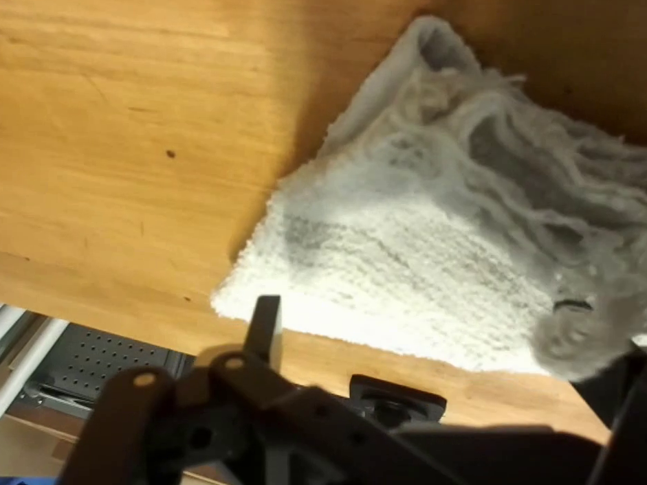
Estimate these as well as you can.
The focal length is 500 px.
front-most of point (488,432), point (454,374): Point (488,432)
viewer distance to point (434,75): 134 millimetres
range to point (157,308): 403 millimetres
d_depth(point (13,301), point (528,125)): 390 millimetres
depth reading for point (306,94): 165 millimetres
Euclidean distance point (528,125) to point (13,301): 551 millimetres
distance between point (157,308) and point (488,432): 350 millimetres
